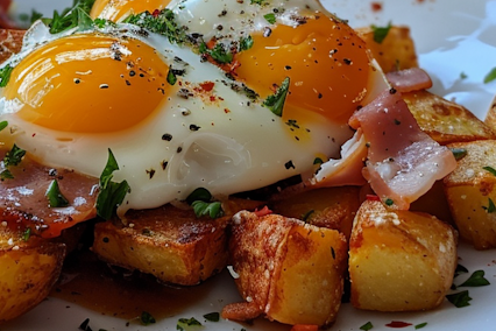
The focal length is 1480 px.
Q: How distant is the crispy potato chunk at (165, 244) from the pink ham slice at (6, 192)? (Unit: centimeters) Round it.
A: ~4 cm
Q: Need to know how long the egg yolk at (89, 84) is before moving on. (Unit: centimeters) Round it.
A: ~4 cm
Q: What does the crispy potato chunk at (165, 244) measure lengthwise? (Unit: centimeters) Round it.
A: ~3 cm
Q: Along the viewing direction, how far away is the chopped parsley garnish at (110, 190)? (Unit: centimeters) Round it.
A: ~37 cm
